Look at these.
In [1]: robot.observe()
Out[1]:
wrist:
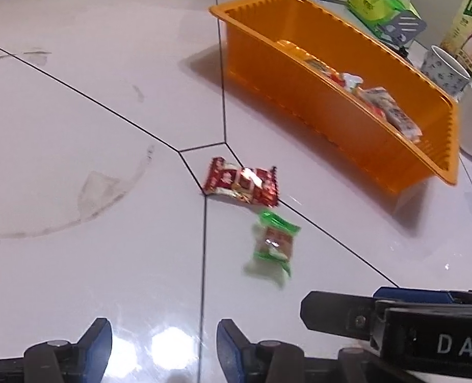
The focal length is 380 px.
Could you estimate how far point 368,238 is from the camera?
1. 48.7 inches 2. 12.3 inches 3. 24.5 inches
2
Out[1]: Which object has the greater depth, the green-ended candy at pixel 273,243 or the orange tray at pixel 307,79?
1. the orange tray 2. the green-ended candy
1
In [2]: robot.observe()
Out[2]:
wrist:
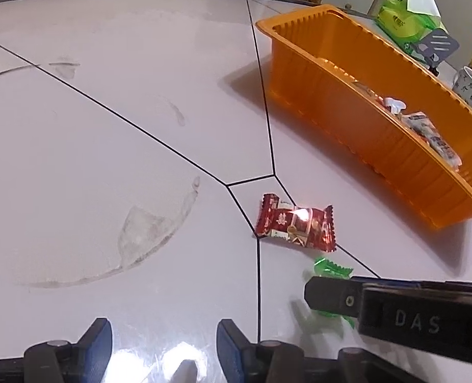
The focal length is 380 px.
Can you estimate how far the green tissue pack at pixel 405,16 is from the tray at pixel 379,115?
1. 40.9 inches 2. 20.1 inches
2
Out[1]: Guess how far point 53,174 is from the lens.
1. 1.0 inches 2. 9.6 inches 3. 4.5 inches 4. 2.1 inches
2
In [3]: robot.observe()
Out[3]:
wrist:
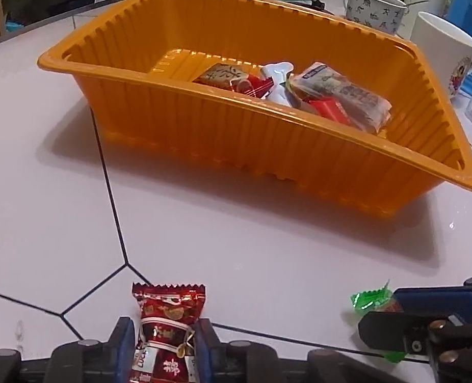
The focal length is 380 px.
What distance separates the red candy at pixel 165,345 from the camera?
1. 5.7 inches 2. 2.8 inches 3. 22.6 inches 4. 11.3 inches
1
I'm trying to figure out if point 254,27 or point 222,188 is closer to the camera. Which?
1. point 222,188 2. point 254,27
1
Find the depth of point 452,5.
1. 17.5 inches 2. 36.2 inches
1
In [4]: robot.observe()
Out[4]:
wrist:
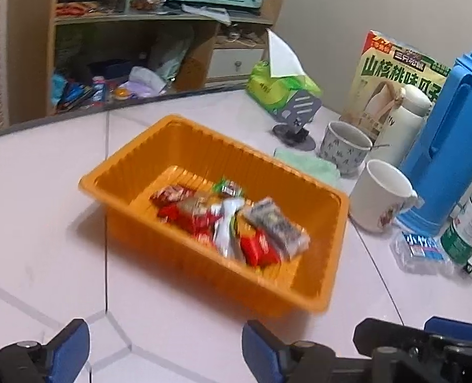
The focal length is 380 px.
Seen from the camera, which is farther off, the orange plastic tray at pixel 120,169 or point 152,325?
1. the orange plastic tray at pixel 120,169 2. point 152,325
1
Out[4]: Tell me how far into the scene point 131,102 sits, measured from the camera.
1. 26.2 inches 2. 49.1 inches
1
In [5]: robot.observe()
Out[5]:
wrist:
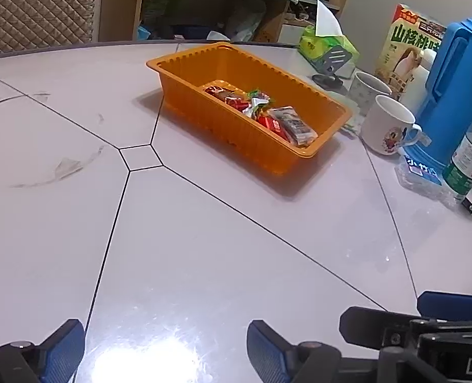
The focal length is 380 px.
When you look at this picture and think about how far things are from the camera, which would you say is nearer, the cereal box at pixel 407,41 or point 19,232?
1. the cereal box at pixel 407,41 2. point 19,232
2
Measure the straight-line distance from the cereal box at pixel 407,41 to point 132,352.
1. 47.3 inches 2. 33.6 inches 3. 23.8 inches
2
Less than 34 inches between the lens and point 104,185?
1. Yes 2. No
1
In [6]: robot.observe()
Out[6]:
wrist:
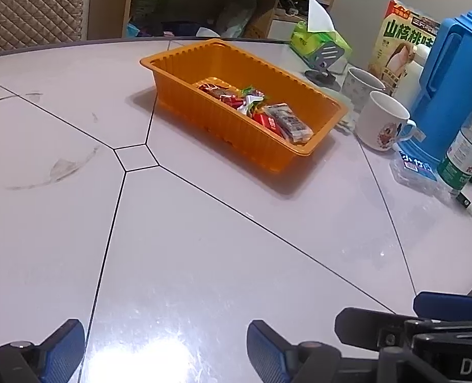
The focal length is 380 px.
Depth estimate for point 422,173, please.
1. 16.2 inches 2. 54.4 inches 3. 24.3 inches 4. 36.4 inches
3
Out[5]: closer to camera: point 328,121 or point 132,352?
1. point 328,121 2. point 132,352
2
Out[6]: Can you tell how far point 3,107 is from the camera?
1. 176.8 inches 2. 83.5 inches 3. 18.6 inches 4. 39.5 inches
3
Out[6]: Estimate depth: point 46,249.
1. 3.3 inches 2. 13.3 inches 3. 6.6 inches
2
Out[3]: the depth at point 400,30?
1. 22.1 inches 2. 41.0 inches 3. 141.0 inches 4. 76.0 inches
1
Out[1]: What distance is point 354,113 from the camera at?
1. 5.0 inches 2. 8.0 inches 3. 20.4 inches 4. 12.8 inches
4
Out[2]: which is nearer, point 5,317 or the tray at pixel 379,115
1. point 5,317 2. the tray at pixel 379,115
1
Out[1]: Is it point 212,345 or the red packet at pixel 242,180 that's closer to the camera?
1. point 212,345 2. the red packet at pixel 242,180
1
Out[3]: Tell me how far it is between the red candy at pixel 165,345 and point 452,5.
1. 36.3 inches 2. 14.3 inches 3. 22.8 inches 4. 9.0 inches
3
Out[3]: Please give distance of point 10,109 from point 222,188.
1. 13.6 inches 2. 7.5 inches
2
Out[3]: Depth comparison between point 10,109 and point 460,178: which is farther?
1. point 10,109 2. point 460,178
1
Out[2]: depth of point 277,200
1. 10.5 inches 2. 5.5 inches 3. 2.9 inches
1
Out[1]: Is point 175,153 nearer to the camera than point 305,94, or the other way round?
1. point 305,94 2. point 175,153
2
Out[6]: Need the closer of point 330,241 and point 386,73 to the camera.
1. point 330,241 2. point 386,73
1
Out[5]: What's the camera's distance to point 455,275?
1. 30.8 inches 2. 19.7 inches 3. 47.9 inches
2
